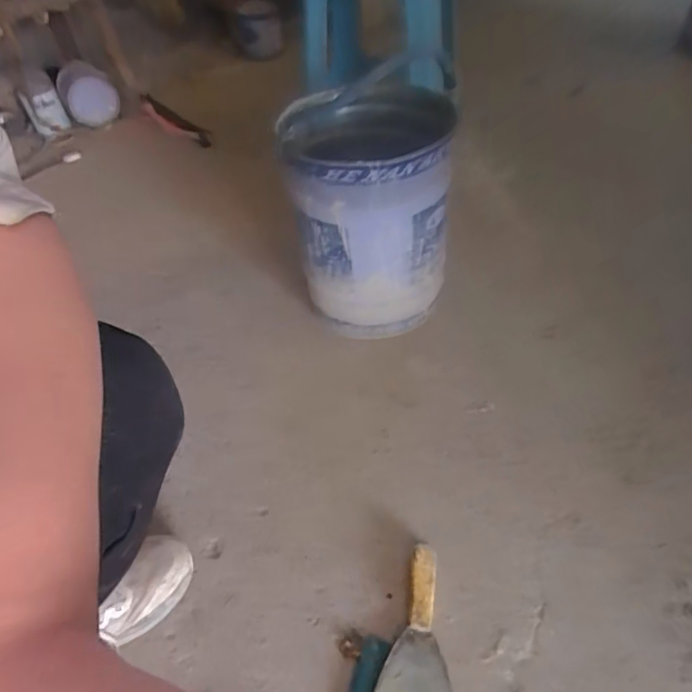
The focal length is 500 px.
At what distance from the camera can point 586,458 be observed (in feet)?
2.402

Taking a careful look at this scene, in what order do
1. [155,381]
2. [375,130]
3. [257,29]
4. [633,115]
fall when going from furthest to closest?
1. [257,29]
2. [633,115]
3. [375,130]
4. [155,381]

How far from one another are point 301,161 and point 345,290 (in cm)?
23.2

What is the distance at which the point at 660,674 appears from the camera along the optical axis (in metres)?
0.547

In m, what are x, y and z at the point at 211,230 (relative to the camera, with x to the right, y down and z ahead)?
(-0.439, -0.378, 1.641)

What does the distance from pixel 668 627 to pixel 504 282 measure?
0.652 metres

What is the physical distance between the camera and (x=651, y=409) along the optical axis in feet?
2.565

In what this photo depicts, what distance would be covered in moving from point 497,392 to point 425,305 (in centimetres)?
20.1

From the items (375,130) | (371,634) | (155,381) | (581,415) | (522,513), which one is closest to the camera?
(155,381)

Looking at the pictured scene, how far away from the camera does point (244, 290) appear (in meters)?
1.142

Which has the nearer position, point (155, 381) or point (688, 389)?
point (155, 381)

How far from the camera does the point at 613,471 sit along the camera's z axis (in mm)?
714

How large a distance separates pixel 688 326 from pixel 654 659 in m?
0.582

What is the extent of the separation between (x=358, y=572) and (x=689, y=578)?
400 mm

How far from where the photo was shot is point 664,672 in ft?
1.795

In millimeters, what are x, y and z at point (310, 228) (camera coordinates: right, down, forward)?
(-57, -193, 824)

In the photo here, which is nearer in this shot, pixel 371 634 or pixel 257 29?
pixel 371 634

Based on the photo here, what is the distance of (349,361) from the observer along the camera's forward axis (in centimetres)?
91.2

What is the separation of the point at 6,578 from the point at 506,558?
626mm

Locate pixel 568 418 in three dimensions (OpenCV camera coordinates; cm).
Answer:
(34.9, 11.4, 79.1)

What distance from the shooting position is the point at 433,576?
2.050 feet

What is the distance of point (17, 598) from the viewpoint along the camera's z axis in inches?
5.23

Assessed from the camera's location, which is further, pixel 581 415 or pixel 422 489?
pixel 581 415
